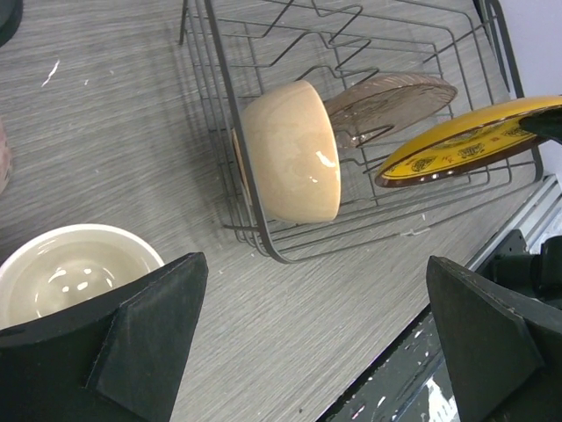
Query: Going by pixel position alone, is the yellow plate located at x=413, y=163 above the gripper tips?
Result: yep
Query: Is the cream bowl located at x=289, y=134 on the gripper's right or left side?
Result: left
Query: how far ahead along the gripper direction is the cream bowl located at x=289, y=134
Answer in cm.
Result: approx. 12.5 cm
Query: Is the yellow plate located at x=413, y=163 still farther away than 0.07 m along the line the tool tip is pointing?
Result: yep
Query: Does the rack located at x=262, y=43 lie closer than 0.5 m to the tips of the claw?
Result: yep
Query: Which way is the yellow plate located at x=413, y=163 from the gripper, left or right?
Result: right
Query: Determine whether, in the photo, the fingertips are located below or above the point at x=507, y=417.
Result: above
